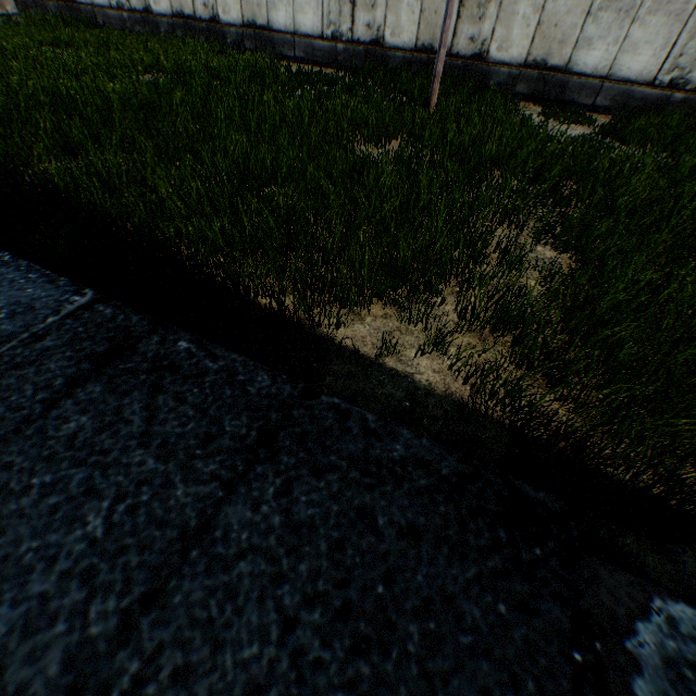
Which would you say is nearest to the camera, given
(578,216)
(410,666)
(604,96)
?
(410,666)

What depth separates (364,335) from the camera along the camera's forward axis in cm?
387

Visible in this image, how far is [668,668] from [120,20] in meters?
25.3

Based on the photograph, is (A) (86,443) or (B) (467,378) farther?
(B) (467,378)

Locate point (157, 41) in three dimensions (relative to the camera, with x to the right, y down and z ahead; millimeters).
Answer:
(-7717, -12377, 14070)

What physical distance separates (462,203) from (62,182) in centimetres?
587

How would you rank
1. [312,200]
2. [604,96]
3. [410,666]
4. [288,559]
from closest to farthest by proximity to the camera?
[410,666], [288,559], [312,200], [604,96]

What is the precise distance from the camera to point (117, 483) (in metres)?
1.99

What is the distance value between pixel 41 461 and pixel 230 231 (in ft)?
10.7

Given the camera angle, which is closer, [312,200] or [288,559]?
[288,559]

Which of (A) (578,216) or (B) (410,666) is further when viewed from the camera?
(A) (578,216)

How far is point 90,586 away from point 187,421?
92 cm

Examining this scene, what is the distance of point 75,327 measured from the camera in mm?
2789

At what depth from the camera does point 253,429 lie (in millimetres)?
2271

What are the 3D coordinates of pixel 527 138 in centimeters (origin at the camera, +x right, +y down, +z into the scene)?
(420, -489, 812)

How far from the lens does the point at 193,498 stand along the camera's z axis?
77.2 inches

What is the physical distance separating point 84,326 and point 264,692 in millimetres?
2750

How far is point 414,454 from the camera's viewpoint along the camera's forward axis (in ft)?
7.26

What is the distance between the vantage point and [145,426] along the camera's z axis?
224 centimetres

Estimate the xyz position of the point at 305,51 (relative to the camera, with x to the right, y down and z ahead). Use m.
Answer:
(-1.68, -11.61, 13.63)

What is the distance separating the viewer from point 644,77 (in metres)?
10.2

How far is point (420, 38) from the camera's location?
1187 centimetres

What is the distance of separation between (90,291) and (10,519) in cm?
194
